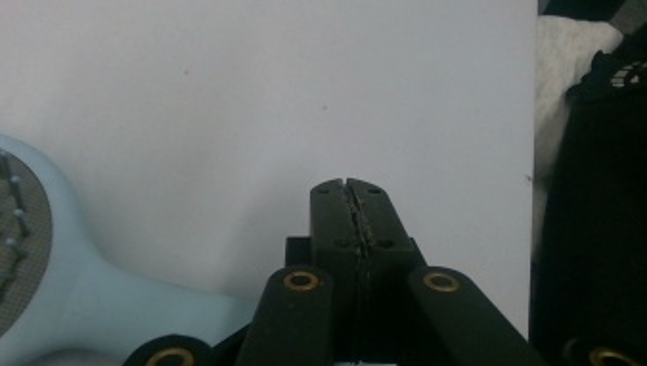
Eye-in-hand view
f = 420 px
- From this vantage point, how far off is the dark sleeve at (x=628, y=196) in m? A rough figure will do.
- 0.19 metres
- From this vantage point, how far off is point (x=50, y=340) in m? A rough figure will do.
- 0.10 metres
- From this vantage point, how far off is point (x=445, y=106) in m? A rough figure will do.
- 0.16 metres
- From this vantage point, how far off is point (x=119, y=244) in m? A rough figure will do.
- 0.13 metres
